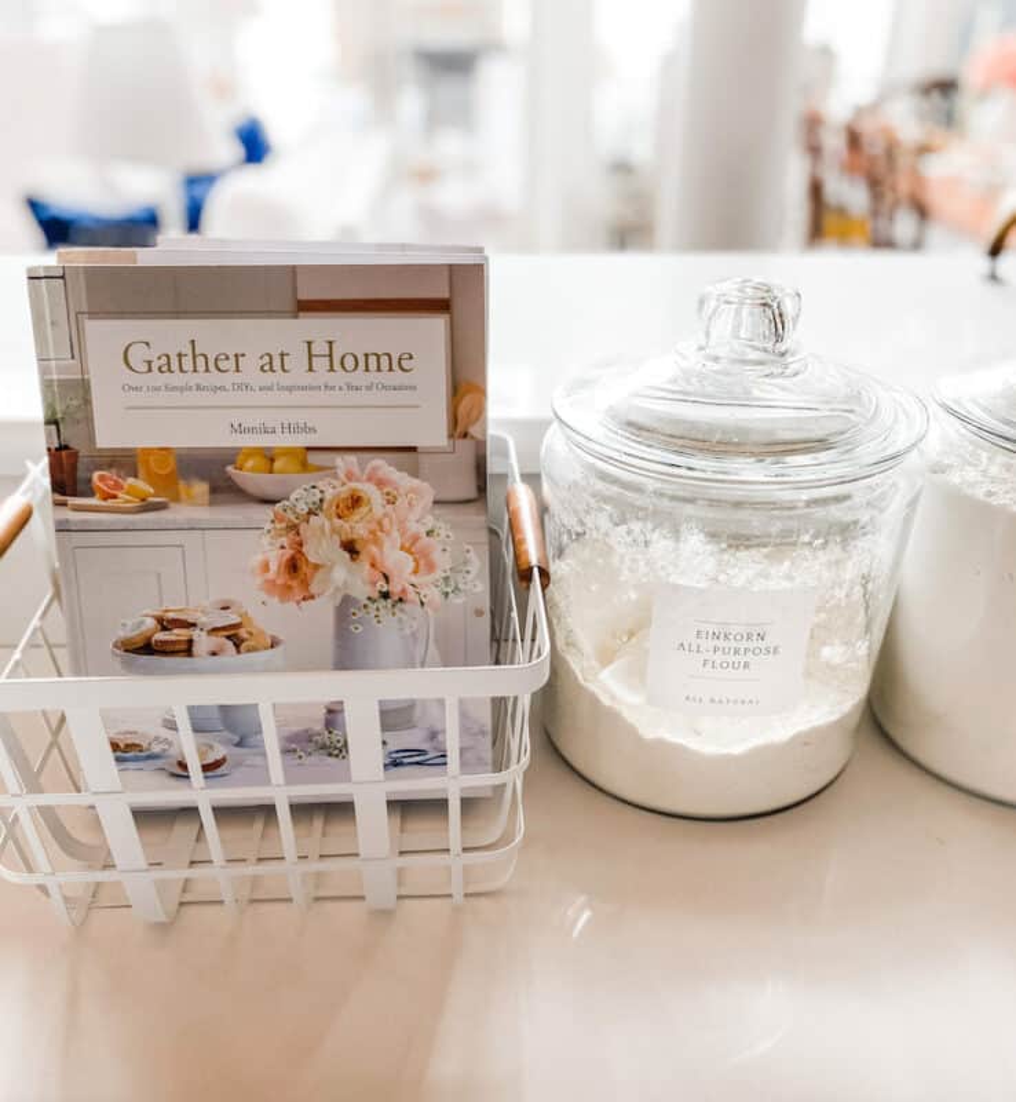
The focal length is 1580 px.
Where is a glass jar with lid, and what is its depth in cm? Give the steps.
Pixel: (724, 561)
Endpoints: (679, 813), (770, 284)
Span in pixels = sqrt((770 - 679)^2 + (813 - 284)^2) = 537 px
Physical span ≈ 25.9 cm
Distance = focal length * physical span / span in pixels = 1580 * 25.9 / 537 = 76.2 cm
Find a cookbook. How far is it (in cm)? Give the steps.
Pixel: (267, 484)
Endpoints: (226, 244), (321, 781)
Span in pixels = sqrt((321 - 226)^2 + (781 - 244)^2) = 545 px
Physical span ≈ 24.6 cm
Distance = focal length * physical span / span in pixels = 1580 * 24.6 / 545 = 71.3 cm
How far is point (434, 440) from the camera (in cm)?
71.4
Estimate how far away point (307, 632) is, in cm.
73.4
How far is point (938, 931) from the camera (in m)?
0.76
